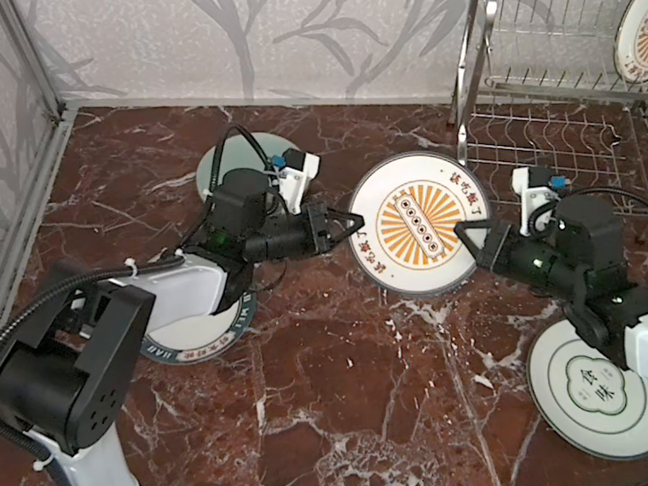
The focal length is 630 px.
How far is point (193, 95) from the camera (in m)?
1.28
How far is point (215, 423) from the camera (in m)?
0.85
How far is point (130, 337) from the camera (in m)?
0.50
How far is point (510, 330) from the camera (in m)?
0.94
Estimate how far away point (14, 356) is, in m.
0.50
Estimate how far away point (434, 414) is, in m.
0.86
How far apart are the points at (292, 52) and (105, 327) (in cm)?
78.3
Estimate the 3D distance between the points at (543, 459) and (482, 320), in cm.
20.4
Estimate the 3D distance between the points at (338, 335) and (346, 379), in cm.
6.7
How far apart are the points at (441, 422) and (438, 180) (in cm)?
32.9
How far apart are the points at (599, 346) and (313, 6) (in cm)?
73.0
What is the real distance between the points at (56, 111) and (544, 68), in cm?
96.9
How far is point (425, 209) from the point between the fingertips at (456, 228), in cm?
5.0
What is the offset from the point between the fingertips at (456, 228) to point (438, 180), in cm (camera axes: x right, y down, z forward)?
-2.1, -6.5, 2.1
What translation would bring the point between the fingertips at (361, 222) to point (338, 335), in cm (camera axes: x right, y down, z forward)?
-3.1, 17.5, 5.4
